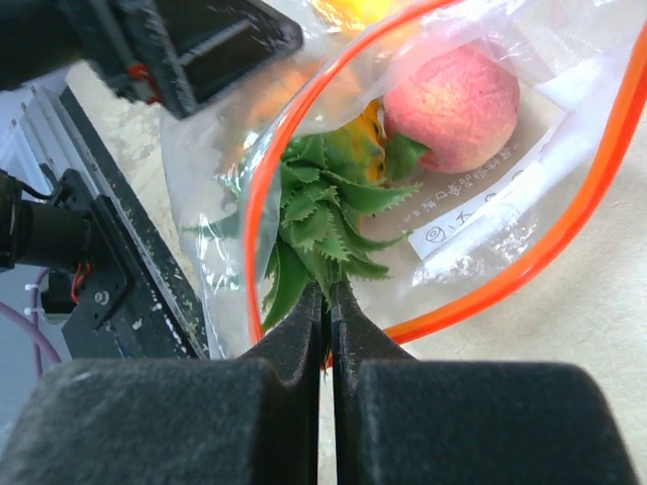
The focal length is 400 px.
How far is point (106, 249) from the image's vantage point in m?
0.398

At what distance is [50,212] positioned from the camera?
380 millimetres

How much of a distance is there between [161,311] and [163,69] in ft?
0.784

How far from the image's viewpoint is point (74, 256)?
399 mm

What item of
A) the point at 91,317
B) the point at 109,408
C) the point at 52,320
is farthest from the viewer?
the point at 52,320

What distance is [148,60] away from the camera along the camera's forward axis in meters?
0.171

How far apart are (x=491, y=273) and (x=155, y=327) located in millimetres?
285

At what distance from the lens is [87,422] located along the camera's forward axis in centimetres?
3.1

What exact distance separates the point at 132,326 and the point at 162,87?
262 millimetres

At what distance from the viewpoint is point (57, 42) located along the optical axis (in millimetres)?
175

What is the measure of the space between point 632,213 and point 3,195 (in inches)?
17.70

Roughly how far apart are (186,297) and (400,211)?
0.205 metres

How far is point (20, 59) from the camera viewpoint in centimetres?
17.1

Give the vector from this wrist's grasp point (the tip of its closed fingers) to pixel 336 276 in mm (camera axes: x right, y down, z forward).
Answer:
(3, -4, 10)

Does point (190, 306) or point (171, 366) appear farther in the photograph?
point (190, 306)

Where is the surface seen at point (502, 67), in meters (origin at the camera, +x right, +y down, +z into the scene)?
(0.082, -0.086, 0.187)

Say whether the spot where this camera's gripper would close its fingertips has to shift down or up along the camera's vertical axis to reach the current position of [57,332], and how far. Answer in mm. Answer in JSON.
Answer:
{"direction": "down", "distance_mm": 77}

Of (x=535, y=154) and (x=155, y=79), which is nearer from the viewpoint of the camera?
(x=155, y=79)

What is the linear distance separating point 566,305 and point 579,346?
21mm

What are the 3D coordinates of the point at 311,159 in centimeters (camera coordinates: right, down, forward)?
(-0.8, -3.9, 17.5)

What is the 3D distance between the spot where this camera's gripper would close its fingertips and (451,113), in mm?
105

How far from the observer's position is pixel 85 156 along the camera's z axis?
18.45 inches

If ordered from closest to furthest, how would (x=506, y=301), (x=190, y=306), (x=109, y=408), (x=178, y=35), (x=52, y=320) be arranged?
(x=109, y=408) < (x=178, y=35) < (x=506, y=301) < (x=190, y=306) < (x=52, y=320)

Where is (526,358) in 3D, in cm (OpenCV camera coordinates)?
(10.3, 5.8, 20.8)

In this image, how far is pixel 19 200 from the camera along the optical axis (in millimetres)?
359

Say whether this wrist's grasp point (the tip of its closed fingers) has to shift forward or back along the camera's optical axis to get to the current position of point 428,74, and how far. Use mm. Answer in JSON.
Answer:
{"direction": "forward", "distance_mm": 34}

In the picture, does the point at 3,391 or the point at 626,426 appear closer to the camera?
the point at 626,426
